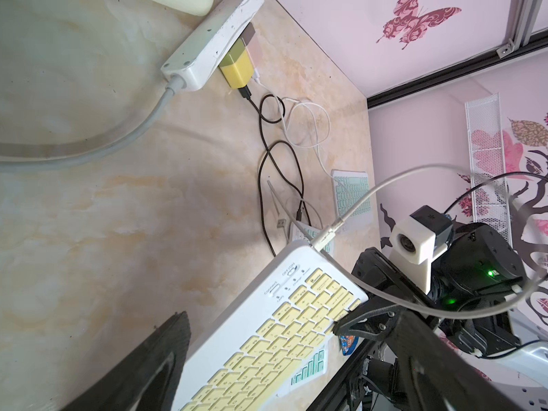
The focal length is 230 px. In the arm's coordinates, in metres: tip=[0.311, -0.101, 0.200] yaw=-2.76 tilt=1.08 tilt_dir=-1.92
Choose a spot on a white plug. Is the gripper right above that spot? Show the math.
White plug: pixel (325, 239)
Spot straight below the gripper: (131, 290)
Gap right in the image ≈ 0.053 m
Gap up in the image ≈ 0.037 m
Image right, in the arm's axes = (cos(yaw), sin(yaw)) = (cos(-2.76), sin(-2.76)) = (-0.928, -0.372)
Image up, in the arm's axes = (-sin(yaw), cos(yaw)) = (0.372, -0.928)
Move = gap right × image right + gap up × image up = 0.053 × (-0.928, -0.372) + 0.037 × (0.372, -0.928) = (-0.035, -0.054) m
Target = tip + move = (0.311, -0.101) + (-0.035, -0.054) = (0.276, -0.155) m
Length of the move = √((-0.035)² + (-0.054)²) = 0.064 m
Lined up (within 0.02 m)? 0.064 ≥ 0.02, so no
